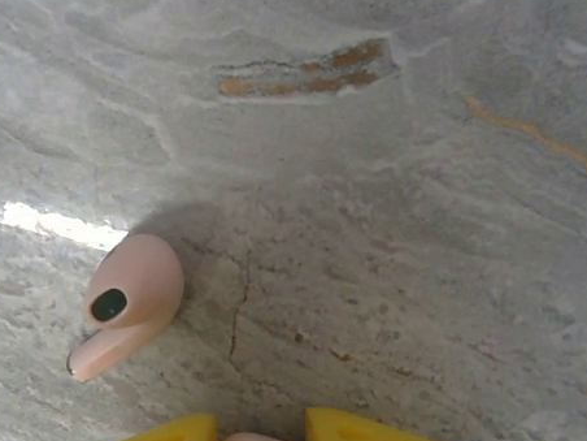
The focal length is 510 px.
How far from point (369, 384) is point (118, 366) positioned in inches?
1.78

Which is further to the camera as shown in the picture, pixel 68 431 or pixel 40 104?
pixel 68 431

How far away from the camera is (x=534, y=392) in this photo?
8.6 centimetres

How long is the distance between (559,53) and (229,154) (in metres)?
0.046

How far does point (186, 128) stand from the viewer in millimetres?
74

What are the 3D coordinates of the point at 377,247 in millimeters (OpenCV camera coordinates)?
(13, 4, 79)

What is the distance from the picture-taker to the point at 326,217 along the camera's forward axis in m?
0.078

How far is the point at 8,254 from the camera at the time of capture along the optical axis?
0.084 meters

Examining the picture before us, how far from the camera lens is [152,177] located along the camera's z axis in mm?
77

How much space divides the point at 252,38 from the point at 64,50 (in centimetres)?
2.7

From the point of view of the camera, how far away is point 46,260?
8.3 centimetres

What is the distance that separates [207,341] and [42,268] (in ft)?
0.102

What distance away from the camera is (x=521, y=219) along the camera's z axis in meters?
0.076

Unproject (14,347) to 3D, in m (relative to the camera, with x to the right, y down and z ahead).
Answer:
(-0.052, 0.024, 0.090)

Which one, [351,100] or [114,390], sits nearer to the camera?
[351,100]

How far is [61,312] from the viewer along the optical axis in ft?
0.285

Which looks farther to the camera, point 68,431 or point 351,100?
point 68,431

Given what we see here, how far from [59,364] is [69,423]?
0.014 metres

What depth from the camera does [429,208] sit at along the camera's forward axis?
76 mm

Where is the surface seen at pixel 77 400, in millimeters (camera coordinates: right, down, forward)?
(-42, 35, 93)
